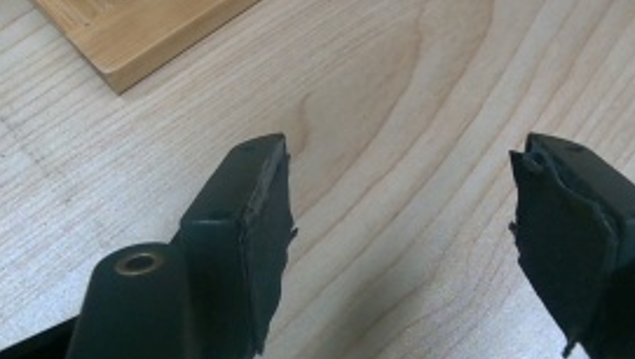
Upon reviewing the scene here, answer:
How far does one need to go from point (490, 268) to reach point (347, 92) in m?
0.070

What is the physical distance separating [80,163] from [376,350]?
99 mm

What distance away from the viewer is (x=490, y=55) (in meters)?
0.170

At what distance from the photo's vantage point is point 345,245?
0.145 meters

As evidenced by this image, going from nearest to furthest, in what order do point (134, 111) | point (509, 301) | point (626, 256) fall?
point (626, 256)
point (509, 301)
point (134, 111)

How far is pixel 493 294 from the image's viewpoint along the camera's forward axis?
139mm

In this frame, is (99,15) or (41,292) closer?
(41,292)

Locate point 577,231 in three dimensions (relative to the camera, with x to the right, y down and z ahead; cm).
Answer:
(4.3, 0.9, 8.0)

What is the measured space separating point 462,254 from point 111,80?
0.376 feet

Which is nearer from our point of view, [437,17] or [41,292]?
[41,292]

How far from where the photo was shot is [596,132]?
0.520 feet

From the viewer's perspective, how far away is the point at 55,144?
0.156m

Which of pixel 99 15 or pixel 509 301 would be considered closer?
pixel 509 301

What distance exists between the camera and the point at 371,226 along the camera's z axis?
0.481ft

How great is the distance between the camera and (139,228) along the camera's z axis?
0.481 feet

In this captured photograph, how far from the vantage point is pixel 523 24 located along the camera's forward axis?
0.573 feet

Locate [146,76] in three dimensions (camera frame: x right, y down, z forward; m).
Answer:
(-0.052, -0.032, 0.165)

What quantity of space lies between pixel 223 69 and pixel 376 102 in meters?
0.050

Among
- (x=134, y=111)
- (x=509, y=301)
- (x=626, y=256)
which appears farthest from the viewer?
(x=134, y=111)

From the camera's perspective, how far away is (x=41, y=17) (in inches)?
6.84

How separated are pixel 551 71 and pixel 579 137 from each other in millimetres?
26

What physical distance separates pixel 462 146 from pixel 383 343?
0.065m

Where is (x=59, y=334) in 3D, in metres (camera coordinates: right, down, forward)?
(-0.036, 0.022, 0.075)
